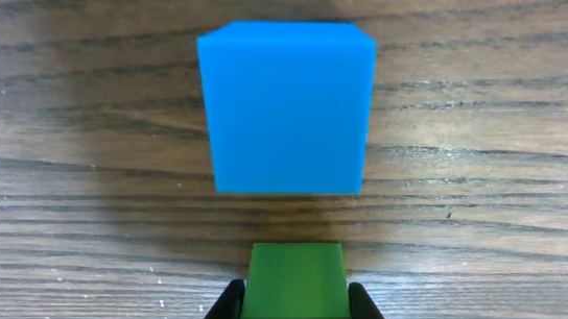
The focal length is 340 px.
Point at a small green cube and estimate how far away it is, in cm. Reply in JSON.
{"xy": [293, 273], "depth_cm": 9.2}
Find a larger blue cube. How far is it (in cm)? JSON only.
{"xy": [285, 104], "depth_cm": 5.5}
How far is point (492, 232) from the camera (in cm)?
10.1
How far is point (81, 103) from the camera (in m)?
0.08
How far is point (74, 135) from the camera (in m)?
0.09
